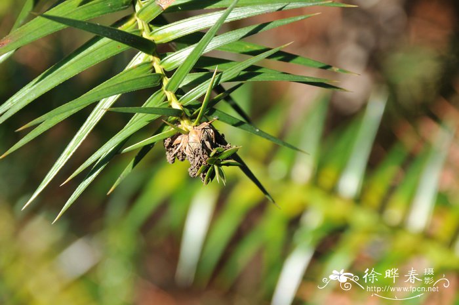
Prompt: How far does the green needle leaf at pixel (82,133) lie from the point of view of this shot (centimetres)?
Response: 14.9 centimetres

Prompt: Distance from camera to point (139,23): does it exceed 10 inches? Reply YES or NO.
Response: NO

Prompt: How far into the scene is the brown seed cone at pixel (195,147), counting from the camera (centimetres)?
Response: 14.2 centimetres

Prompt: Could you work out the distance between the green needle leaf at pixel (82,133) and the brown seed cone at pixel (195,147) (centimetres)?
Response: 2.7 centimetres

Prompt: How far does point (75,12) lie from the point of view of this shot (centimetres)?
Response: 14.9 centimetres

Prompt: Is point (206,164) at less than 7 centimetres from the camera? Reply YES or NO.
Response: NO

